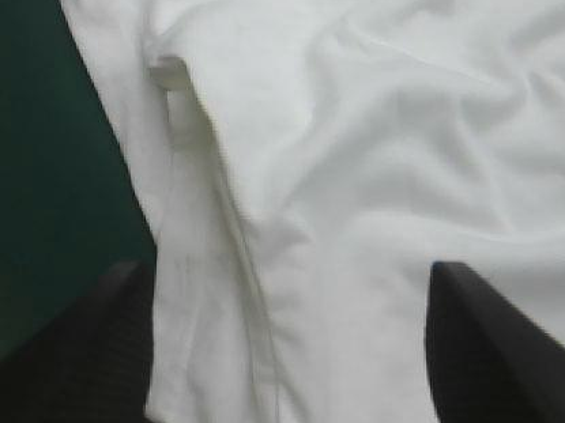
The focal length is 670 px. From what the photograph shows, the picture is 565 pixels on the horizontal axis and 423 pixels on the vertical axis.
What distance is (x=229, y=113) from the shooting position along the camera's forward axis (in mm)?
305

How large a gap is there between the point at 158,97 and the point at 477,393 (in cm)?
23.8

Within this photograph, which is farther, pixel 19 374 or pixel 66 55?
pixel 66 55

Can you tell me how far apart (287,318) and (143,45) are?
0.463 feet

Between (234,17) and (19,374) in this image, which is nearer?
(19,374)

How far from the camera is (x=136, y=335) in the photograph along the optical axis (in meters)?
0.110

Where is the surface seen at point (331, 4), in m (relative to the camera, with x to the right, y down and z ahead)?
(0.024, -0.099, 0.315)

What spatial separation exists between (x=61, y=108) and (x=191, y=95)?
5.8cm

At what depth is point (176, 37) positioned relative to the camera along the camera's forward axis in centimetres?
30.5

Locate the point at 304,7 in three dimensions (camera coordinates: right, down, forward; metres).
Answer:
(0.010, -0.098, 0.314)

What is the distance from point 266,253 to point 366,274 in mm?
47

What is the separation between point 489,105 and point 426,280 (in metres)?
0.089

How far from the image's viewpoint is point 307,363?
1.002ft

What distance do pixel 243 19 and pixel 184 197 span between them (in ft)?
0.290

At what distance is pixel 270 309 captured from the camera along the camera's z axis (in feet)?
1.002

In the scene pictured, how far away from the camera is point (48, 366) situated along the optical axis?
8.5 centimetres

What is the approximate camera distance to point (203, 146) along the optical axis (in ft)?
1.005

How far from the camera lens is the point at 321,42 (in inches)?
12.33

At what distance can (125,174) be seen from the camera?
0.305 meters

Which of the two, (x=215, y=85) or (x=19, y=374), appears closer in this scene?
(x=19, y=374)

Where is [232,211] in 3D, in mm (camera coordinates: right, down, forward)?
(-22, 0, 303)
